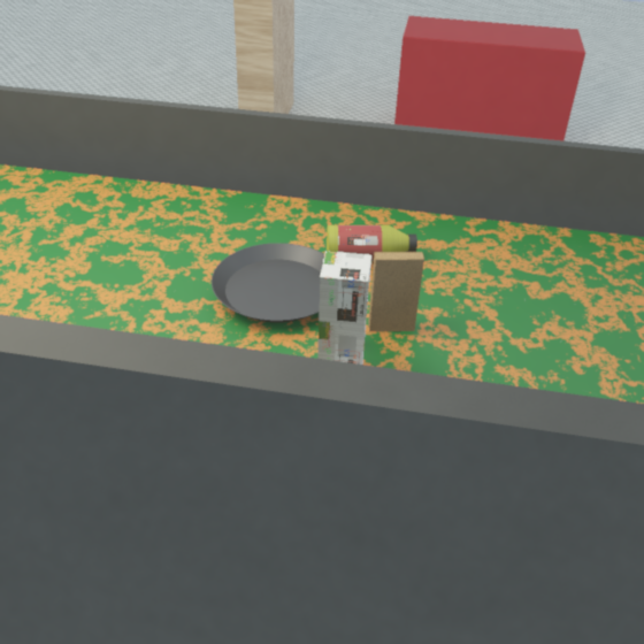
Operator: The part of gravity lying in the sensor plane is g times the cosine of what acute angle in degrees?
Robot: 39
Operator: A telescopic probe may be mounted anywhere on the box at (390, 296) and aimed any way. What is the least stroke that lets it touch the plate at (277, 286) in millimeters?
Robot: 53
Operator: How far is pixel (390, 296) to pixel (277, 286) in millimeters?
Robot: 193
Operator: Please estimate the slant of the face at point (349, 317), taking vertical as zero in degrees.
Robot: 0
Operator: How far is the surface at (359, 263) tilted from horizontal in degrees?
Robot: 0
